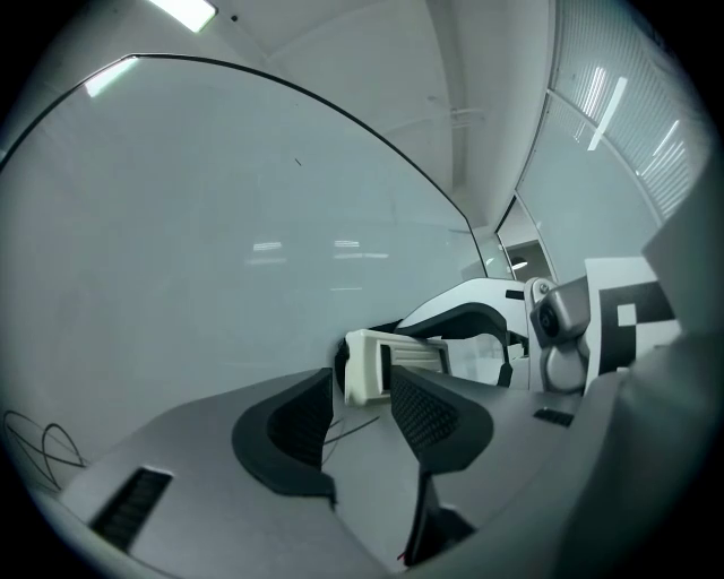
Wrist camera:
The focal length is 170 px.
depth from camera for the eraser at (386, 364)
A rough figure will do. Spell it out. Eleven centimetres.
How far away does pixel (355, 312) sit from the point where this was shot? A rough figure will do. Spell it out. Fifteen centimetres.
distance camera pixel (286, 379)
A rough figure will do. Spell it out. Eight centimetres.
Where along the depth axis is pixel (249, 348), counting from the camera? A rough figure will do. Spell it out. Nine centimetres.
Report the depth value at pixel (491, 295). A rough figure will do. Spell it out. Ten centimetres.
